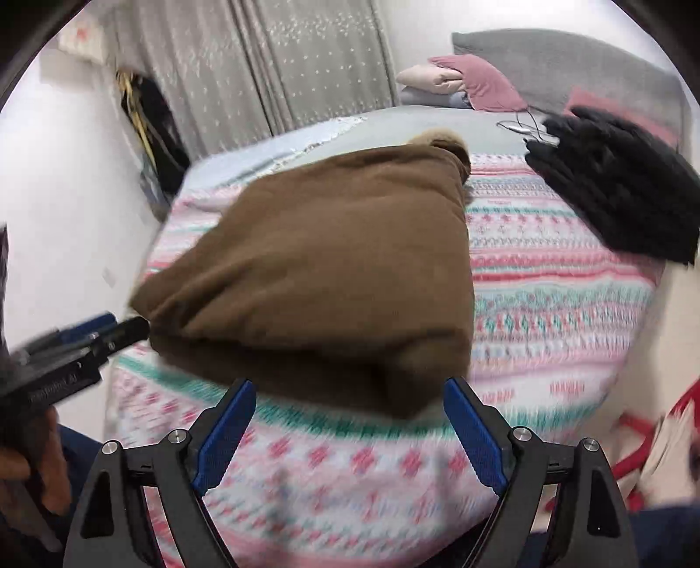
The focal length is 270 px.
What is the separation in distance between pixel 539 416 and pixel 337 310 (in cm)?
15.6

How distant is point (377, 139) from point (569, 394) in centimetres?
84.0

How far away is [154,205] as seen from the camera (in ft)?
5.745

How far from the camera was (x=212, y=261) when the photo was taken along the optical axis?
0.213m

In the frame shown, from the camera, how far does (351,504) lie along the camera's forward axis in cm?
13.0

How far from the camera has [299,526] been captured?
12.1 cm

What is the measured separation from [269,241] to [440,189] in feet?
0.605

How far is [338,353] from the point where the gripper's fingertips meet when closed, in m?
0.015

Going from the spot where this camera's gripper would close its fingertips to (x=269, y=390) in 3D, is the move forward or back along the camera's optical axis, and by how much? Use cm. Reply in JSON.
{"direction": "forward", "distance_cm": 6.0}

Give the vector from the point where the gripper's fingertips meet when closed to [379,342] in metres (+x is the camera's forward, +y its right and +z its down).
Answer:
(0.001, 0.013, -0.018)

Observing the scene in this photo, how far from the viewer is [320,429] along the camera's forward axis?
0.168 metres

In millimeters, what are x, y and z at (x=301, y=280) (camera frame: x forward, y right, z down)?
(154, -28, -14)

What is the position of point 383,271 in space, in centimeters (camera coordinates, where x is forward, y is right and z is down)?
(15.5, 1.9, -2.0)

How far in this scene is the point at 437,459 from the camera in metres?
0.140

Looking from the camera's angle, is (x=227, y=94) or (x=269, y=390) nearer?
(x=269, y=390)

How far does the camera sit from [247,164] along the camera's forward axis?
0.837 metres

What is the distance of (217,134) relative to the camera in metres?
1.755

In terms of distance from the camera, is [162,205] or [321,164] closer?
[321,164]

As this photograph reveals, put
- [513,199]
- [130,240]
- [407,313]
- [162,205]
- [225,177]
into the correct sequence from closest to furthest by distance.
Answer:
1. [407,313]
2. [513,199]
3. [225,177]
4. [130,240]
5. [162,205]

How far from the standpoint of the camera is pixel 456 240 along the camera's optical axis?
201 mm

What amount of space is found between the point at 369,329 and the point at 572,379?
16.9 cm

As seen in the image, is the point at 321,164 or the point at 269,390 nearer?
the point at 269,390

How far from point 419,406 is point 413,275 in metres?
0.077

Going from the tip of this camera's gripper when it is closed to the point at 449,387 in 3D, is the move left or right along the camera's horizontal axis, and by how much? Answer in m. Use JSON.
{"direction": "right", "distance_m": 0.041}

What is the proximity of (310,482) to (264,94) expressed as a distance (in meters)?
2.581

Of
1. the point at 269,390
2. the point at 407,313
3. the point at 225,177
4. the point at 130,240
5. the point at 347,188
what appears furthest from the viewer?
the point at 130,240

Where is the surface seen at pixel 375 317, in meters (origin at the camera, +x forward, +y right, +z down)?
(0.136, 0.012, 0.006)
